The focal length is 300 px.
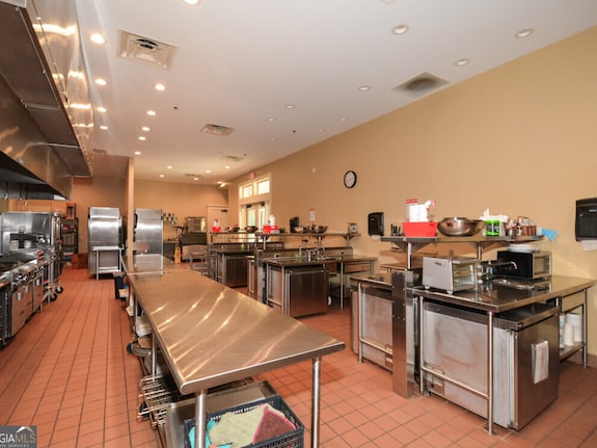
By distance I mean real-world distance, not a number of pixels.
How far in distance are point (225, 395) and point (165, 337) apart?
0.51 m

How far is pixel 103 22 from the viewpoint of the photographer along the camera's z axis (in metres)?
2.84

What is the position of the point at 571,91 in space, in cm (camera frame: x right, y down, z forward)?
(277, -134, 300)

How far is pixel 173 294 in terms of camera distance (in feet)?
6.78

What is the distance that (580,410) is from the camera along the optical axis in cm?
216

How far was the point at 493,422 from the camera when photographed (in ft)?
6.52

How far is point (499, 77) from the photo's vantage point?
3.55m

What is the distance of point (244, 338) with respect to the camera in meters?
1.29

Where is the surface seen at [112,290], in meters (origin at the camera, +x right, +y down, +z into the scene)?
(-4.00, 1.43, 6.49)

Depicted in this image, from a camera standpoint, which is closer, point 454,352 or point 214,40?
point 454,352

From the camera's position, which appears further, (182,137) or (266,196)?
(266,196)

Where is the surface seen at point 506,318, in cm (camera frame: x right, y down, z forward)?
(144, 65, 205)

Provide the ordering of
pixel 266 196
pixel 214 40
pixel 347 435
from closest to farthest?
pixel 347 435 → pixel 214 40 → pixel 266 196

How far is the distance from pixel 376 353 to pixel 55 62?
327 cm

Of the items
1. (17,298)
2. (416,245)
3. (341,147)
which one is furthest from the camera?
(341,147)

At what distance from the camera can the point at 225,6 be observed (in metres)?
2.61

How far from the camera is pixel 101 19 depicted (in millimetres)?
2805

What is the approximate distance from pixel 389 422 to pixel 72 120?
11.1 ft

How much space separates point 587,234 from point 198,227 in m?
11.7

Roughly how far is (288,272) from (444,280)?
2.55 metres

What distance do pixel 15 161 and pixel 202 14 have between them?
199 centimetres

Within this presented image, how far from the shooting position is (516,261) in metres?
2.84
